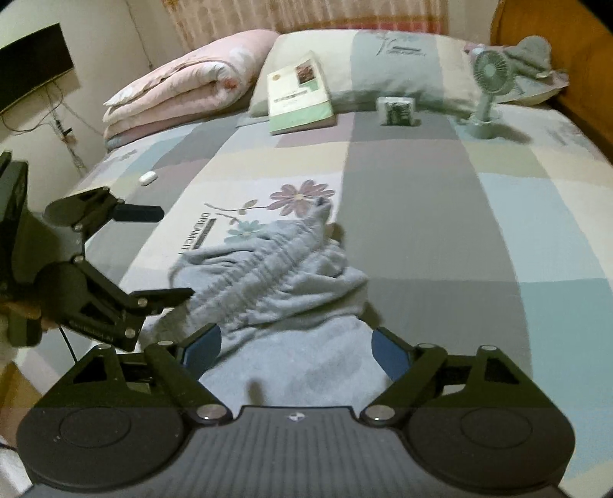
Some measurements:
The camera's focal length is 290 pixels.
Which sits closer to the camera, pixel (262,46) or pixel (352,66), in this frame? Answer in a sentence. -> That's pixel (352,66).
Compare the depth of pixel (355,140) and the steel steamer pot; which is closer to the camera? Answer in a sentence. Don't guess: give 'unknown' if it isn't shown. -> unknown
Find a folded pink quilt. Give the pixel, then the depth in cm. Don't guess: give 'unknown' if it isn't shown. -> (184,87), 83.1 cm
